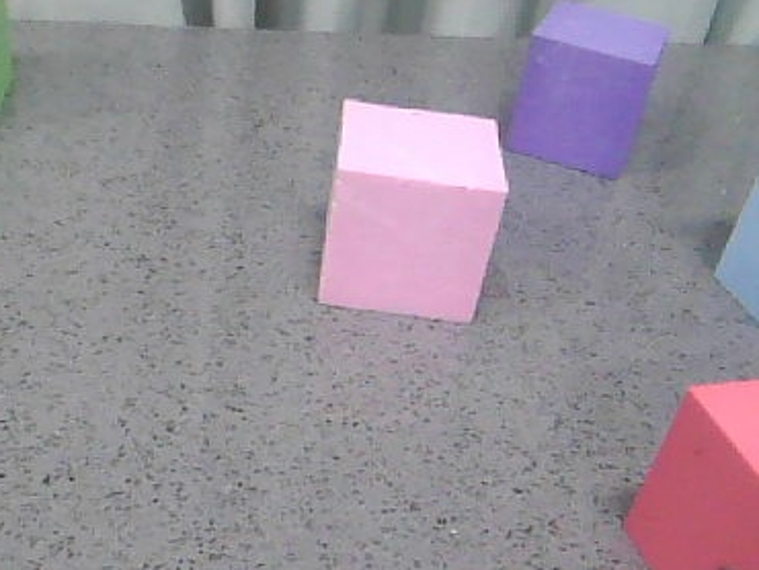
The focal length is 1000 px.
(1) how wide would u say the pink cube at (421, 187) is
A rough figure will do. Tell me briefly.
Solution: Width-wise, the pink cube at (421, 187) comes in at 6 cm.
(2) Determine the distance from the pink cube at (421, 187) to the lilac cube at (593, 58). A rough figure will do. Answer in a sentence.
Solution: Measured in 3D, the distance from the pink cube at (421, 187) to the lilac cube at (593, 58) is 17 cm.
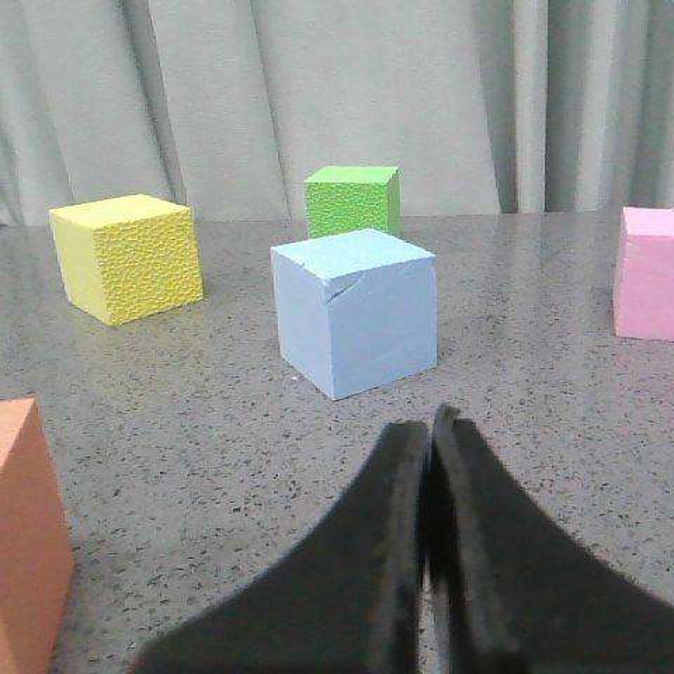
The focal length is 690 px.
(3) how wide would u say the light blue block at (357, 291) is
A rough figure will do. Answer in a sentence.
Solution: Width-wise, the light blue block at (357, 291) comes in at 8 cm.
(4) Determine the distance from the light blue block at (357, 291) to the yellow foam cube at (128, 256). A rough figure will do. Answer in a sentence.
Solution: Measured in 3D, the distance from the light blue block at (357, 291) to the yellow foam cube at (128, 256) is 17 cm.
